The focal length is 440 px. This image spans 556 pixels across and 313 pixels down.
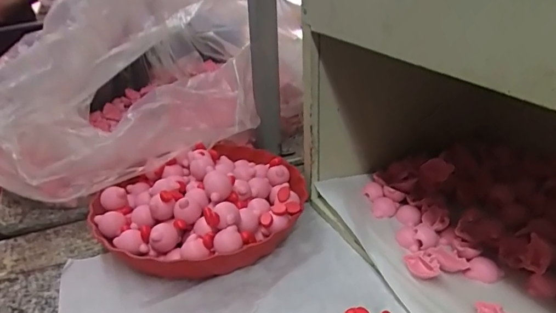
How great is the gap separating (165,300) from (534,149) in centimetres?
52.2

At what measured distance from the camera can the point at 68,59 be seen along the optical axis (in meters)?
0.576

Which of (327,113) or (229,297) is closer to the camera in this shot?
(229,297)

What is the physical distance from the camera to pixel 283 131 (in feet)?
2.379

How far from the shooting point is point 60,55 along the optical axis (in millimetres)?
562

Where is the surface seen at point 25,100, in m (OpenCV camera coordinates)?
(-0.301, -0.066, 0.521)

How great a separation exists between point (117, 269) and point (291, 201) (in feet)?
0.648

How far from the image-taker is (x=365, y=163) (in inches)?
22.84

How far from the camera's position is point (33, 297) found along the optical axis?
439 mm

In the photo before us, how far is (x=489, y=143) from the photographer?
62.1cm

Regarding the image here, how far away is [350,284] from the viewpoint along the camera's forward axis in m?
0.439

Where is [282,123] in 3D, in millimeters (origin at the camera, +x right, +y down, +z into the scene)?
(7, -54, 705)

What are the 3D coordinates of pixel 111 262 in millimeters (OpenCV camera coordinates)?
(-179, 113, 468)

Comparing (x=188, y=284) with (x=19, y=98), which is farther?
(x=19, y=98)

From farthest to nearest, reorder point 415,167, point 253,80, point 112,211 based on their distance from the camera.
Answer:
point 253,80 → point 415,167 → point 112,211

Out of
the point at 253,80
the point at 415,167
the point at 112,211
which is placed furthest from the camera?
the point at 253,80

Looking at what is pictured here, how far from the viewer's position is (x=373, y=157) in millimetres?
586

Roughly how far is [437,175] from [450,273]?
132 mm

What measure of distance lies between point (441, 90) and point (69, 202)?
1.666 ft

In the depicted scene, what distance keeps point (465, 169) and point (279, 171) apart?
0.748ft

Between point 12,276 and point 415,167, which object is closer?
point 12,276

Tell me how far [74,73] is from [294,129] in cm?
34.5

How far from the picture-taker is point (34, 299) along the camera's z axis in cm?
43.6
